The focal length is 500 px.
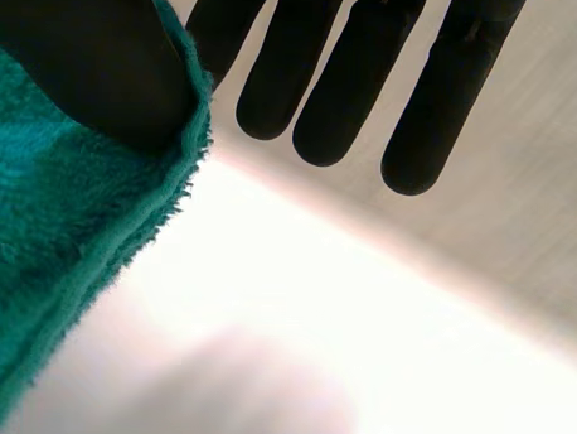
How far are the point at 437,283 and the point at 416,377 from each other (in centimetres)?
19.9

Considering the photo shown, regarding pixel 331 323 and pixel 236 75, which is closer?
pixel 331 323

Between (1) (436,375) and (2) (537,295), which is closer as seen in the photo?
(1) (436,375)

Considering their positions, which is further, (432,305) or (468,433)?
(432,305)

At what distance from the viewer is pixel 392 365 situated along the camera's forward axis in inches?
14.68

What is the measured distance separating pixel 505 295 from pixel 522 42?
0.253m

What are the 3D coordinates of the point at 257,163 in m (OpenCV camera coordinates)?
(-0.038, -0.066, 0.601)

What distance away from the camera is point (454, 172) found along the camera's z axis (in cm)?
51.9

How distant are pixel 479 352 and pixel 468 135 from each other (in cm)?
20.7

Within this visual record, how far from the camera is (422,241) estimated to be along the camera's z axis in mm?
548

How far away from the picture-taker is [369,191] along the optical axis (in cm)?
55.7

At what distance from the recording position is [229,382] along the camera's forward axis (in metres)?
0.290

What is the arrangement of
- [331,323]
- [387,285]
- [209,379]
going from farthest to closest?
[387,285], [331,323], [209,379]

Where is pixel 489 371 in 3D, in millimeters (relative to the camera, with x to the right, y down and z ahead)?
(166, 127, 431)

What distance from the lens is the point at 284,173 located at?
0.591 m

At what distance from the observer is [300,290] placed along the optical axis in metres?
0.411

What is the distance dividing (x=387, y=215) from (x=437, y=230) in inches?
2.15

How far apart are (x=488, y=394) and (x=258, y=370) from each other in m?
0.198

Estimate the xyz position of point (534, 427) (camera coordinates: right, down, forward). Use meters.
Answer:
(0.180, 0.153, 0.386)

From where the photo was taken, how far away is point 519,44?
47.0 centimetres

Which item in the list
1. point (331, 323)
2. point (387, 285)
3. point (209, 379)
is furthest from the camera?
point (387, 285)

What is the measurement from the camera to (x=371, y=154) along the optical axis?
1.793ft

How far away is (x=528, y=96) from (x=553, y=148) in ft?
0.178
